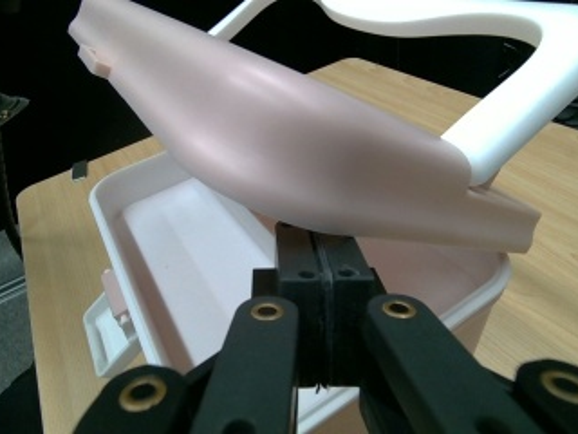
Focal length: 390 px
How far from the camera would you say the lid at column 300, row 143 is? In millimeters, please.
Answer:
75 mm
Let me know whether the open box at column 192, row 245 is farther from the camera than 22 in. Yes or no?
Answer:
no
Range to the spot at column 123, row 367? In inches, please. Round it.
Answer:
7 in
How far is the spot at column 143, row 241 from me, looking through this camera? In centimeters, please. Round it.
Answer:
25 cm
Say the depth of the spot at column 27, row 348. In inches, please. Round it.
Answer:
44 in
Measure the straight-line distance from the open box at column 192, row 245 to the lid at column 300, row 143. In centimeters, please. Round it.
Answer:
18 cm
